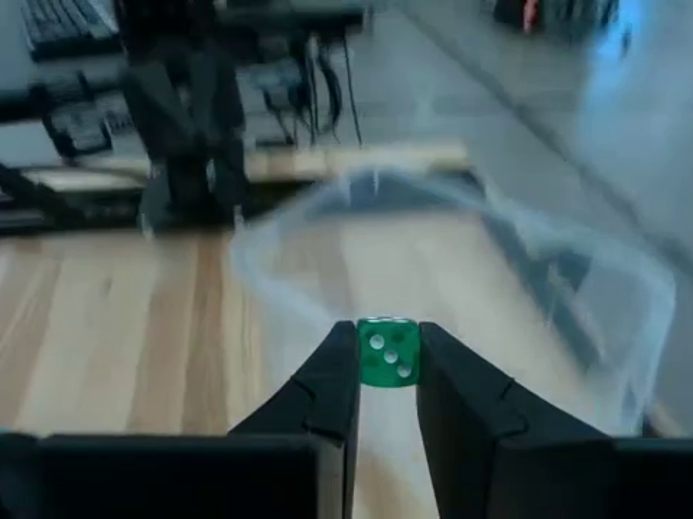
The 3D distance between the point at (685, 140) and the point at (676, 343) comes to 1.8 m.
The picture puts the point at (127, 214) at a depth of 0.5 m.
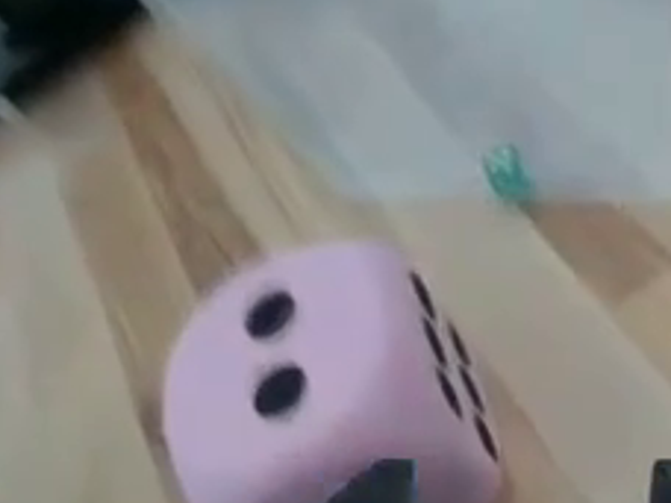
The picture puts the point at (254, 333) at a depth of 0.3 m.
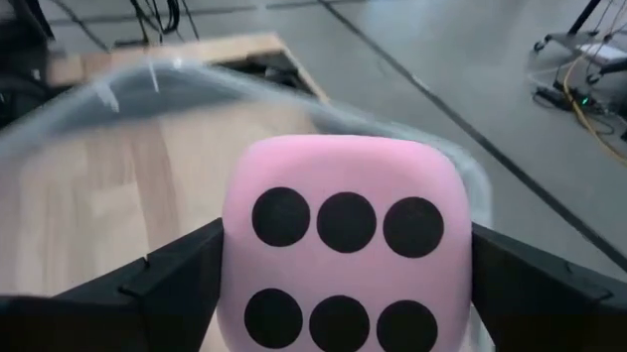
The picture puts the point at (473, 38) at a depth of 2.7 m.
